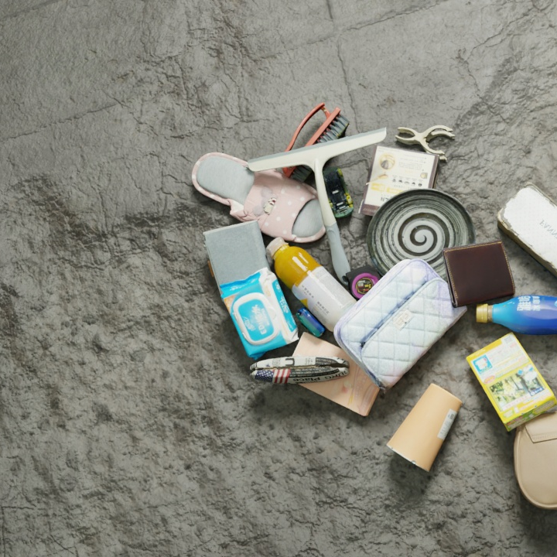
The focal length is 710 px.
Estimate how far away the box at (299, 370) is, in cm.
115.4
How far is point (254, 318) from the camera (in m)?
1.160
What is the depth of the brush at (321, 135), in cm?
123.2
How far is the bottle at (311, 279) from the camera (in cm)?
119.6
